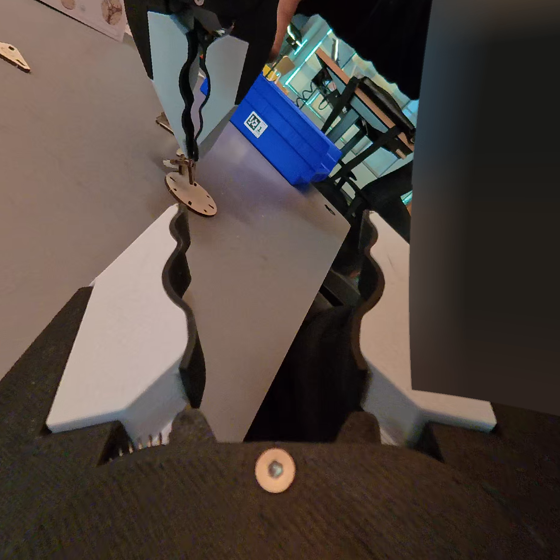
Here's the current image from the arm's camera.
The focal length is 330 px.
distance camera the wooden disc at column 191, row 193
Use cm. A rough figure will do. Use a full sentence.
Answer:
Relative to the camera, the wooden disc at column 191, row 193 sits at a depth of 29 cm.
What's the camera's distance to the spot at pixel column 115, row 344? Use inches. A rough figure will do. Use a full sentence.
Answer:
The spot at pixel column 115, row 344 lies at roughly 3 in from the camera.
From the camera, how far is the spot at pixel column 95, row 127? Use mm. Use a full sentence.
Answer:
The spot at pixel column 95, row 127 has a depth from the camera of 249 mm.
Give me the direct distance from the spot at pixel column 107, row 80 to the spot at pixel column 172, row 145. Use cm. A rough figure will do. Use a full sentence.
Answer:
From the spot at pixel column 107, row 80 to the spot at pixel column 172, row 145 it is 9 cm.
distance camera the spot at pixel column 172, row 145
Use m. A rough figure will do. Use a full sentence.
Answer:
The estimated depth of the spot at pixel column 172, row 145 from the camera is 0.34 m.
